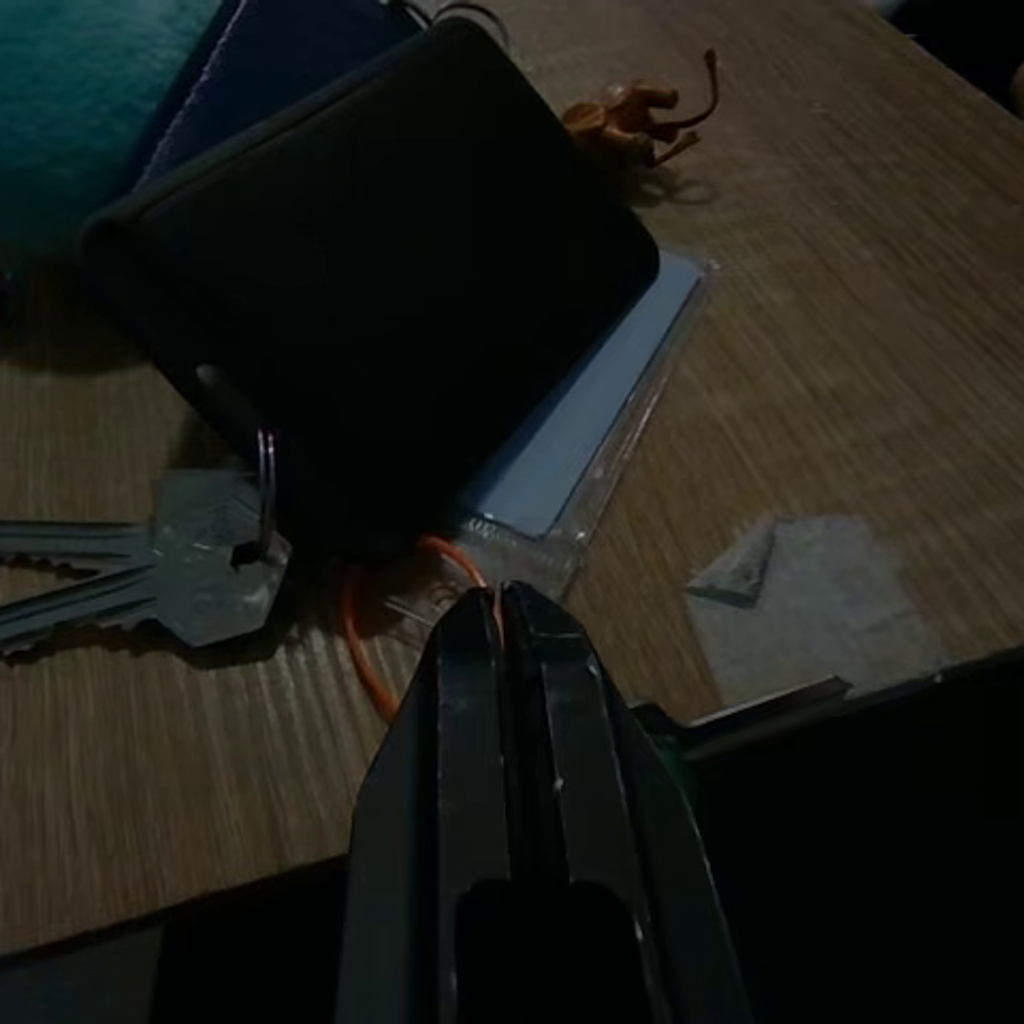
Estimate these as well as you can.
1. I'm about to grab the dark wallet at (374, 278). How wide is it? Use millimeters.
Just about 70 millimeters.
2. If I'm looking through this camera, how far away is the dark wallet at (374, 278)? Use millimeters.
148 millimeters.
